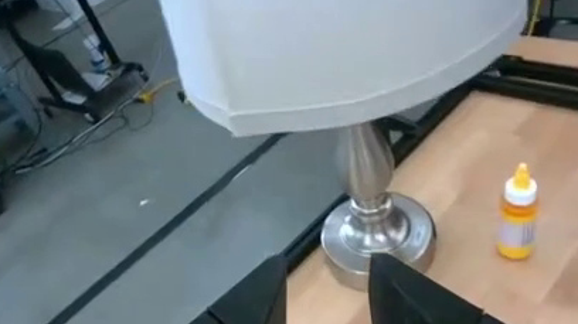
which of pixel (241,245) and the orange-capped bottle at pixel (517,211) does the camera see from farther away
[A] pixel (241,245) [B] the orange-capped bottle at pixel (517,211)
A
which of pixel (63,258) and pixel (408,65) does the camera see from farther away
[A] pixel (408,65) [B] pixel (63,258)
B
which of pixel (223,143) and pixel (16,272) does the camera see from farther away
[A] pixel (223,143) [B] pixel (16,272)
A
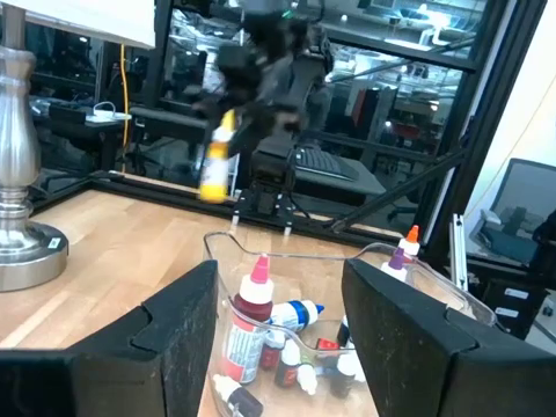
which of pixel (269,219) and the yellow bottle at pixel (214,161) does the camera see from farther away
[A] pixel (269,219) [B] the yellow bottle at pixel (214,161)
A
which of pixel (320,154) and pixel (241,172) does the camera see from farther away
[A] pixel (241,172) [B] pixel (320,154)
B
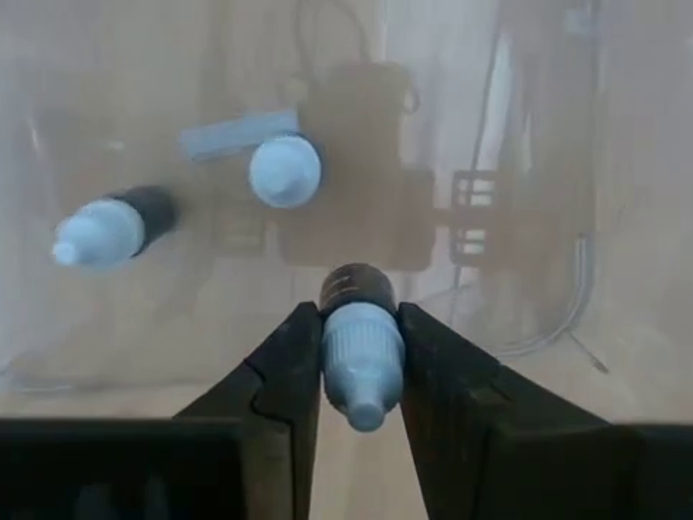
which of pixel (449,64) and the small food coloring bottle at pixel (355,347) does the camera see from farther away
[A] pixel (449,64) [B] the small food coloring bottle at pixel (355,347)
A
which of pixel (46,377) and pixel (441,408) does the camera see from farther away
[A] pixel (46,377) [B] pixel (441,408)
A
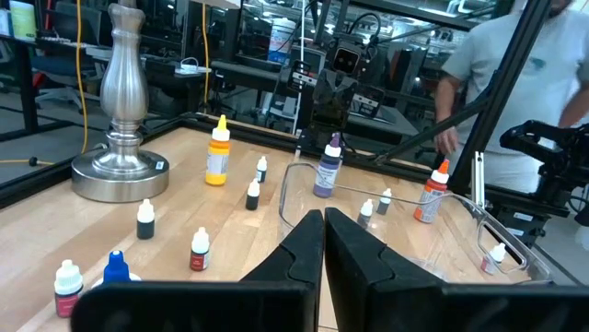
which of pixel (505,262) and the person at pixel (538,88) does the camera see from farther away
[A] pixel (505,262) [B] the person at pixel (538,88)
B
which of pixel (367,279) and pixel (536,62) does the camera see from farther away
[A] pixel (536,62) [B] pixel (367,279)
A
